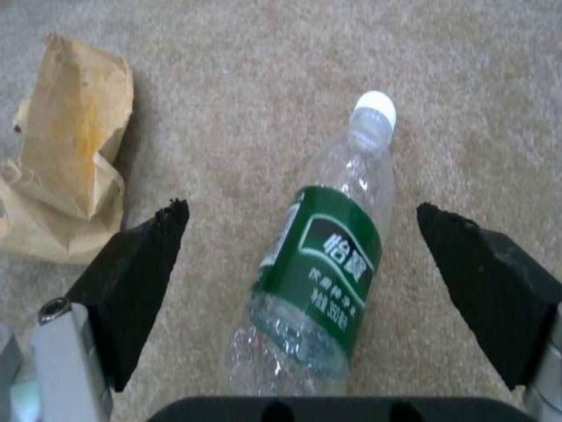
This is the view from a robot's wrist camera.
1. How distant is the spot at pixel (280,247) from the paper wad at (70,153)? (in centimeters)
18.0 centimetres
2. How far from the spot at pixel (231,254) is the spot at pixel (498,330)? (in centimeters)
17.1 centimetres
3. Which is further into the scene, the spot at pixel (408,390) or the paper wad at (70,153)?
The paper wad at (70,153)
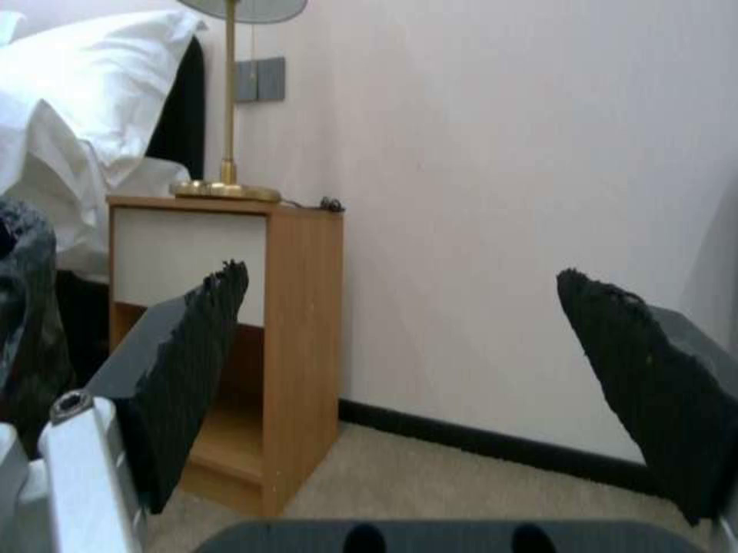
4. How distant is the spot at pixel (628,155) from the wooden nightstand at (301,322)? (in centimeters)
75.2 centimetres
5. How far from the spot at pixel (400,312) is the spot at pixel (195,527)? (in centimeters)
57.3 centimetres
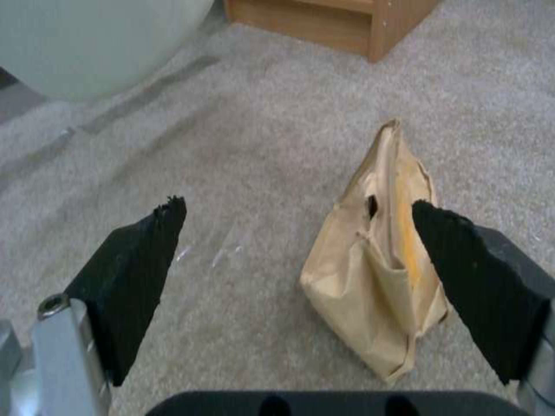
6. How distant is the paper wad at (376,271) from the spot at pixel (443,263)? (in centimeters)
7.1 centimetres
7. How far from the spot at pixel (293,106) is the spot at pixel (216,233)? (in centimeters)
20.8 centimetres
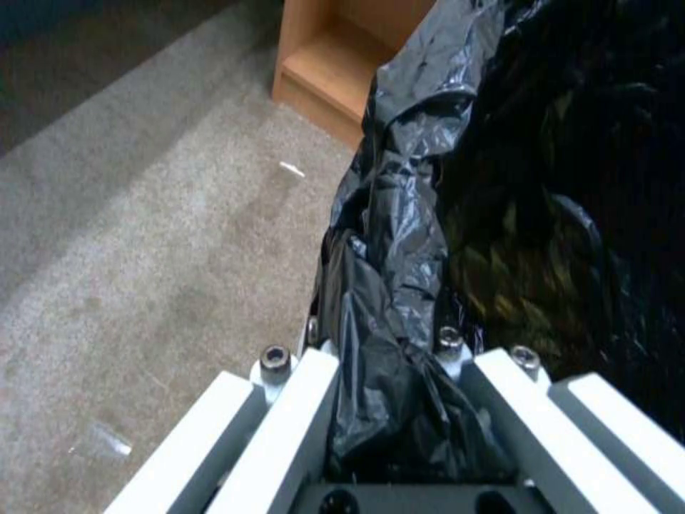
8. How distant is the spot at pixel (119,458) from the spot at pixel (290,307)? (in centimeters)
24.0 centimetres
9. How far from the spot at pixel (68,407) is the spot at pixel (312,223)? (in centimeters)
37.4 centimetres
